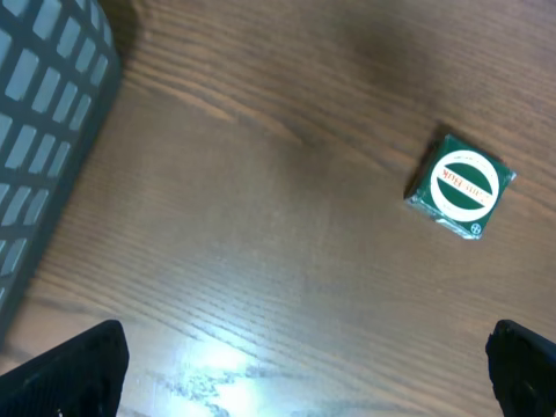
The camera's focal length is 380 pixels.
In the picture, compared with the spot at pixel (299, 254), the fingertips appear lower.
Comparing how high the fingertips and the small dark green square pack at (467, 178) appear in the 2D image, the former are lower.
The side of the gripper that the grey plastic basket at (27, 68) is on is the left.
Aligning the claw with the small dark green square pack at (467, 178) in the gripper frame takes 13.1 centimetres to the right and 3.8 centimetres down.
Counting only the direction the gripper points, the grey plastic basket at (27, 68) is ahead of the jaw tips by 14.0 centimetres.
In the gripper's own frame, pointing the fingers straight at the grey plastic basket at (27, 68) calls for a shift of 14.7 centimetres to the left and 5.2 centimetres up.
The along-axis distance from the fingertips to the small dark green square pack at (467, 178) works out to 20.9 centimetres.
